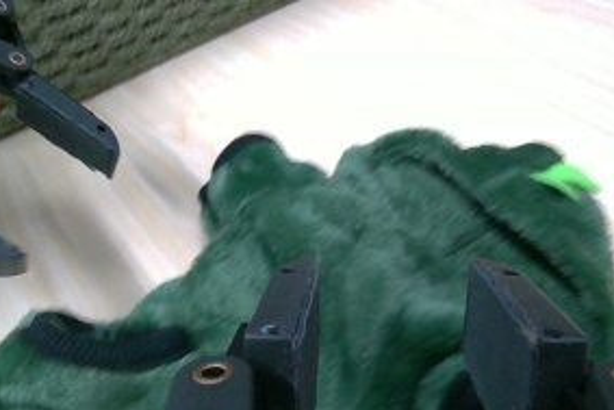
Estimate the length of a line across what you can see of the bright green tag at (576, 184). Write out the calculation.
Real size ≈ 2.2 cm
Opposite edges: (547, 169), (595, 194)
Size in the image = √((595 − 547)² + (194 − 169)²) = 54 px
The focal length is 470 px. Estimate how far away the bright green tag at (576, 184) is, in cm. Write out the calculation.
Depth = focal length × real size ÷ size in the image = 470 × 2.2 ÷ 54 = 19.1 cm
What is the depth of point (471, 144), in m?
0.255
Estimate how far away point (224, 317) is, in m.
0.168
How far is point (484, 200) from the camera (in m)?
0.186
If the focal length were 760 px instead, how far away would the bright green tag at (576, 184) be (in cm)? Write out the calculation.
Depth = focal length × real size ÷ size in the image = 760 × 2.2 ÷ 54 = 31.0 cm
